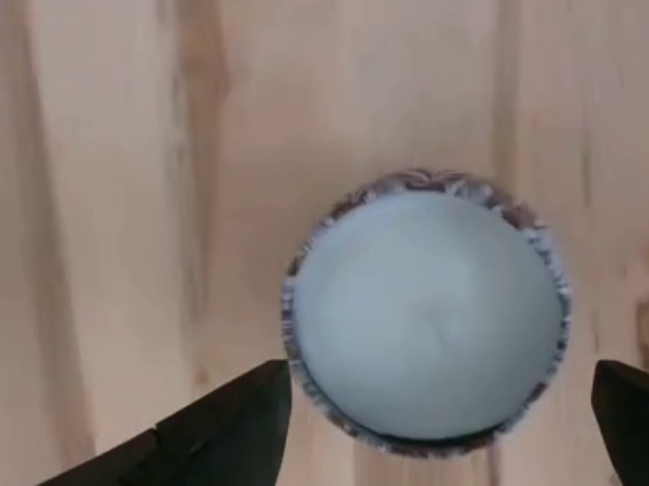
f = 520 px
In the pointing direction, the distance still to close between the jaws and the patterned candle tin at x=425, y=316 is 0.3 inches.
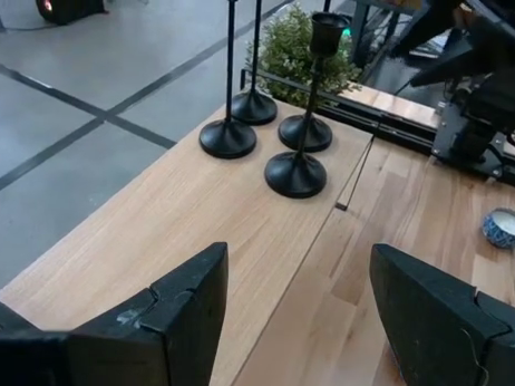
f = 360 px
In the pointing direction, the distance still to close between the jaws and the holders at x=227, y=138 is 13.1 inches.
